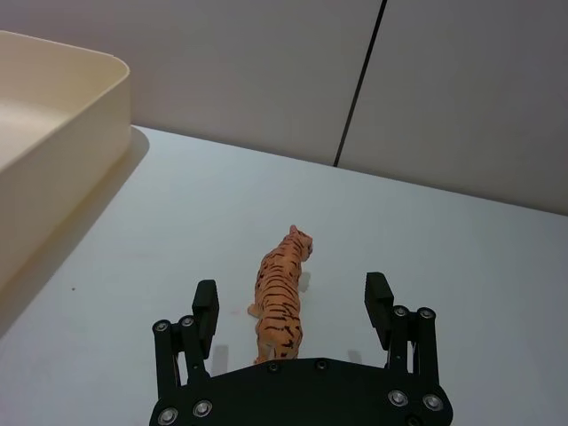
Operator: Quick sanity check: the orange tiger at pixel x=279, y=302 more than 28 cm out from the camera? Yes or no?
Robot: no
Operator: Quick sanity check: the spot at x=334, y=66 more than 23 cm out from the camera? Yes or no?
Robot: yes
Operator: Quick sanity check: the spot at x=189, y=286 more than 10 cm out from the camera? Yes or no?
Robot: yes
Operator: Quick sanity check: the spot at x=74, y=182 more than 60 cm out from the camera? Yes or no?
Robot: no
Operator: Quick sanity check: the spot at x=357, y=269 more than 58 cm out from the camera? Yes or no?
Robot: no
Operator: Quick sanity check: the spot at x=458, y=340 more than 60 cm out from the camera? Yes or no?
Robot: no
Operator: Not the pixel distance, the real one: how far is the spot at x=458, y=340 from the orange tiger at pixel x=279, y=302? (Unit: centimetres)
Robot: 15.3
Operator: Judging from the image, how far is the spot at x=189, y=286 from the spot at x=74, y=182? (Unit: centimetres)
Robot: 11.4
